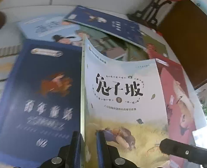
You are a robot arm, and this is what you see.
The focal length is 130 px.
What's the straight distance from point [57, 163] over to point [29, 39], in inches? 9.6 in
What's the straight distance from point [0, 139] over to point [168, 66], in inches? 17.0 in
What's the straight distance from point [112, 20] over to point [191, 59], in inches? 14.1 in
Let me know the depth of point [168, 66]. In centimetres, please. 36.5 cm
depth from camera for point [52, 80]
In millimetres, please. 201 mm
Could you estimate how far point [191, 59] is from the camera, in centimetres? 46.5 cm
